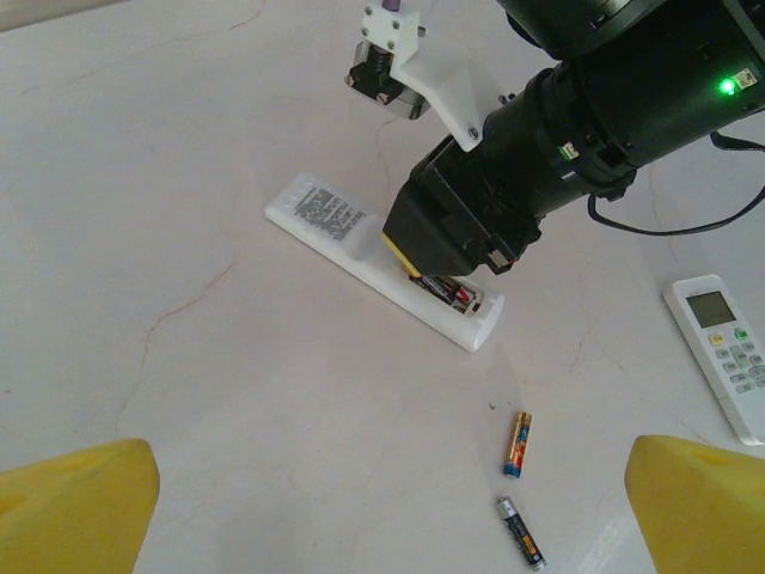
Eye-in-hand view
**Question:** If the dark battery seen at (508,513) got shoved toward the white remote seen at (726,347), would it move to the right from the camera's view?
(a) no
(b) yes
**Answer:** (b)

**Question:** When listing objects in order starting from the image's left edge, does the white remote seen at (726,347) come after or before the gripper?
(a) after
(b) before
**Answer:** (a)

